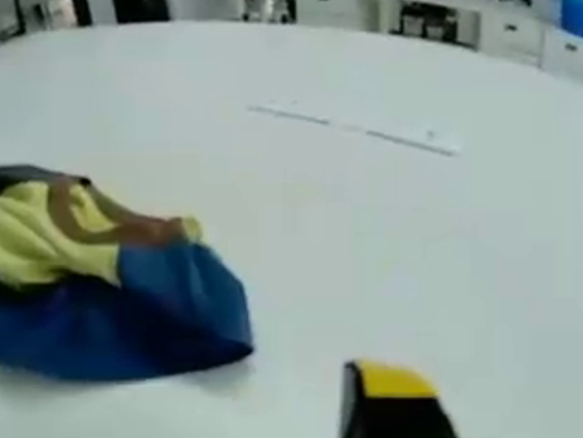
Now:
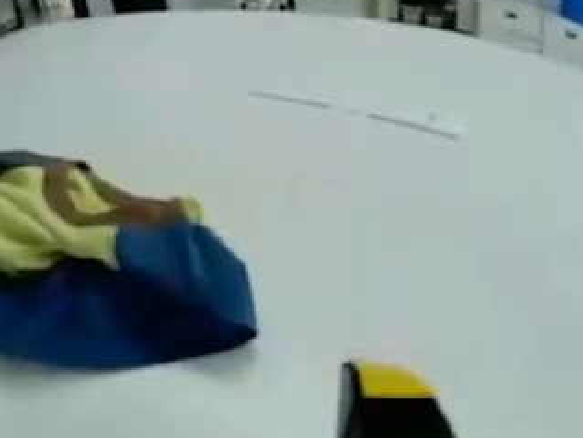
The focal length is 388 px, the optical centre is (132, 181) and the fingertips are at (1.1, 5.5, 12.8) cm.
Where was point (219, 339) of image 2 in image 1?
[217, 355]
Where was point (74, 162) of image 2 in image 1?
[76, 178]
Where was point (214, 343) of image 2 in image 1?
[212, 358]
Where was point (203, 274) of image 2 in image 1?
[202, 294]
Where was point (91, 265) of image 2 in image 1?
[93, 282]
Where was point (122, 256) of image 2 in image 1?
[124, 275]
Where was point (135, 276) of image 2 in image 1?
[136, 295]
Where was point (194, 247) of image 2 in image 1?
[193, 268]
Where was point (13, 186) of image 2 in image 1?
[18, 202]
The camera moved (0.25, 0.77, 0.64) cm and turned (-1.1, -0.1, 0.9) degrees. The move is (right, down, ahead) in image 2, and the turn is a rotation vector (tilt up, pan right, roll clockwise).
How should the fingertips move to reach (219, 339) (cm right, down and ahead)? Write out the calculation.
In image 1: (217, 355)
Lens distortion: too large to triangulate
Depth by eye: about 20.0 cm
Right of the camera: about 4.9 cm
Down from the camera: about 8.8 cm
Offset = (right, down, depth) - fingertips = (4.9, 8.8, 20.0) - (1.1, 5.5, 12.8) = (3.8, 3.3, 7.2) cm
Between the fingers? no
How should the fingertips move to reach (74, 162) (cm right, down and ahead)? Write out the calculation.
In image 1: (76, 178)
Lens distortion: small
Corrected for the turn = (76, 178) rotated by (1.1, 0.1, -0.9) degrees = (77, 171)
Parallax in y = 171 - 162 = 9 px, too small to triangulate
Depth by eye: about 34.9 cm
Right of the camera = (x - centre x) * depth / focal length = (74 - 132) * 34.9 / 388 = -5.2 cm
Down from the camera = (y - centre y) * depth / focal length = (162 - 181) * 34.9 / 388 = -1.7 cm
Offset = (right, down, depth) - fingertips = (-5.2, -1.7, 34.9) - (1.1, 5.5, 12.8) = (-6.3, -7.2, 22.1) cm
Between the fingers? no
